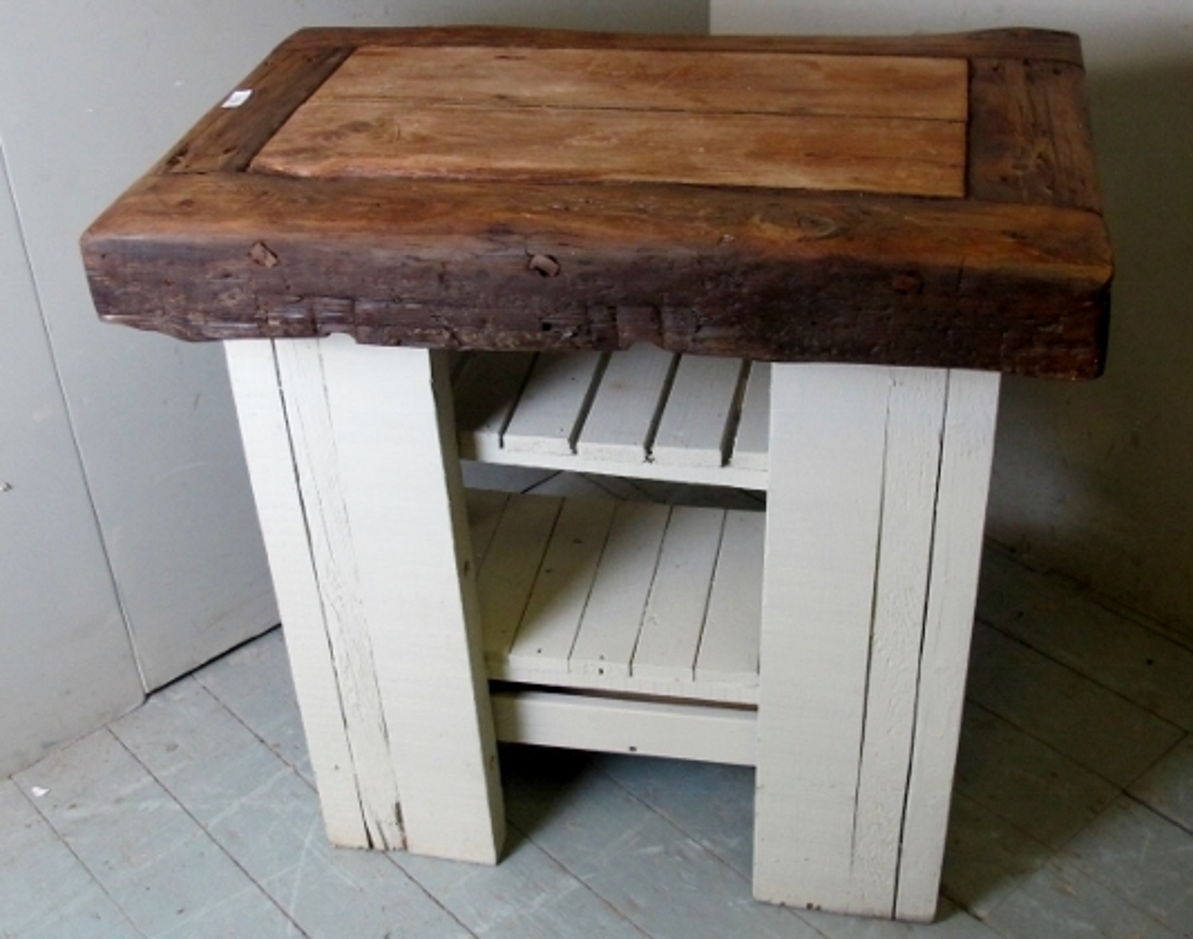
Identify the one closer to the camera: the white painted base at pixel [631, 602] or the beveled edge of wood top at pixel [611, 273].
Pretty sure it's the beveled edge of wood top.

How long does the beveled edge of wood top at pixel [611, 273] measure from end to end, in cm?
Around 93.5 centimeters, longest side.

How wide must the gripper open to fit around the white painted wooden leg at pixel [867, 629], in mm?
That'd be about 203 millimeters.

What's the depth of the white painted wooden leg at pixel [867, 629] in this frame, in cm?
About 215.2 centimeters.

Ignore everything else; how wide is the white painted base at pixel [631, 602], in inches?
Close to 29.3 inches.

